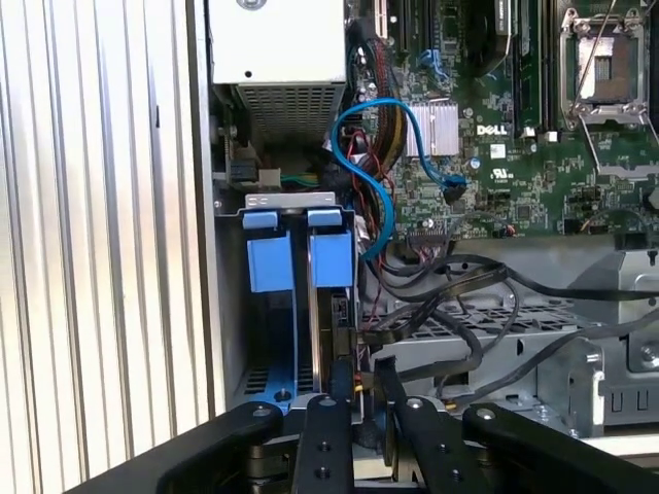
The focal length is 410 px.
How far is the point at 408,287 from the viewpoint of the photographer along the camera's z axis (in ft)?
1.141

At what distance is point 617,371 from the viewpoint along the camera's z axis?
0.917 feet

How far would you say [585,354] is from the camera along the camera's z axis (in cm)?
21.8

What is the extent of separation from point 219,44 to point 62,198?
23.2cm

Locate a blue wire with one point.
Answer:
(374,186)

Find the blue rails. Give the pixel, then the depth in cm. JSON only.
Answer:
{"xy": [269, 309], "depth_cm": 34.6}

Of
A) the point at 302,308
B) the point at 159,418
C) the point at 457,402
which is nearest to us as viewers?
the point at 302,308

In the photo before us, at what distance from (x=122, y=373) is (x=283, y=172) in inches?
8.61

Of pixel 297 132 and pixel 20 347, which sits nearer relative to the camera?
pixel 297 132

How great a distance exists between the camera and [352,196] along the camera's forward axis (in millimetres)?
288

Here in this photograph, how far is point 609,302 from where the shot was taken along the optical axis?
28.4 cm

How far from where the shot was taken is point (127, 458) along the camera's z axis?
0.347 metres

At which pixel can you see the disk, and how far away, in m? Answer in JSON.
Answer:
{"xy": [323, 319], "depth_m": 0.210}

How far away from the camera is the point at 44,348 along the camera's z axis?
338 millimetres

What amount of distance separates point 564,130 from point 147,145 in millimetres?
350

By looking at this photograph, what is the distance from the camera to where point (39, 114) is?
328mm

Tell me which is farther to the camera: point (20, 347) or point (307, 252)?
point (20, 347)

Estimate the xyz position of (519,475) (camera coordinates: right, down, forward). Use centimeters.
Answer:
(4.4, 5.1, 9.2)

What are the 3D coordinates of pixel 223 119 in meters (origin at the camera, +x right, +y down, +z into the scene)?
(-0.054, -0.069, 0.211)

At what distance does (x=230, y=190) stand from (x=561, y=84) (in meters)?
0.303
